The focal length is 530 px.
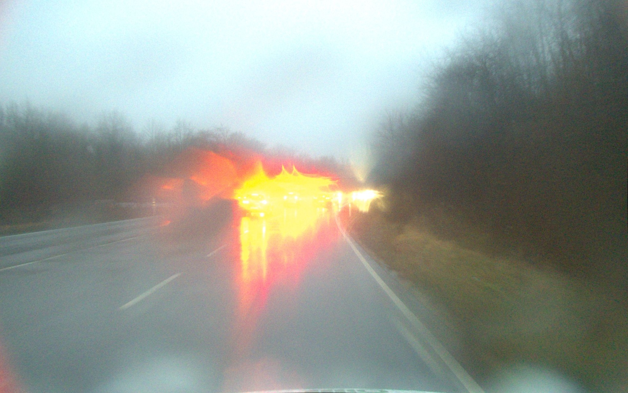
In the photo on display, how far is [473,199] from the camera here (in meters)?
21.8

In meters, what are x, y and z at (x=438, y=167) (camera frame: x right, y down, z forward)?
(6.41, -1.31, 28.36)

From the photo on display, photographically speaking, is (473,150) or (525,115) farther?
(473,150)

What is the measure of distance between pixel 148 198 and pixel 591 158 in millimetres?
28533

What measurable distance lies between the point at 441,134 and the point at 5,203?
24296 mm

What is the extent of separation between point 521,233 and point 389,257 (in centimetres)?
512

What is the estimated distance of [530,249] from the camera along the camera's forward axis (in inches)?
622

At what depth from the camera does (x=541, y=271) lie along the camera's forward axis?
13.6 metres

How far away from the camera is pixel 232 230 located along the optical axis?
7450cm

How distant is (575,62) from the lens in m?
12.8

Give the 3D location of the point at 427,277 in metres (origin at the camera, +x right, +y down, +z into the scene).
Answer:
(2.16, 1.60, 10.57)

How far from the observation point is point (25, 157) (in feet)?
121

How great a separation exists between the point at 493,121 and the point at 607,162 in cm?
939

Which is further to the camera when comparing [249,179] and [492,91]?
[249,179]

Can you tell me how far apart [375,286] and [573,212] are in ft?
20.9

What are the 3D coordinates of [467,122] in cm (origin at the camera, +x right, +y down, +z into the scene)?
(757, -344, 2689)

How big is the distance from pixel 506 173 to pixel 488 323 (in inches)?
468

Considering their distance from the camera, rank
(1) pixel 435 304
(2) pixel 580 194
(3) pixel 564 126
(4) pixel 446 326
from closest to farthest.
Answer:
(4) pixel 446 326
(1) pixel 435 304
(2) pixel 580 194
(3) pixel 564 126

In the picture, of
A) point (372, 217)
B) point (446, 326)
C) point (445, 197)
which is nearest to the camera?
point (446, 326)

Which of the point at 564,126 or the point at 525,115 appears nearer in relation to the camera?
the point at 564,126

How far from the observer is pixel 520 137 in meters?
17.1

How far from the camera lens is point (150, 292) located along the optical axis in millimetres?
8365

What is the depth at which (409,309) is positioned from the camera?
293 inches
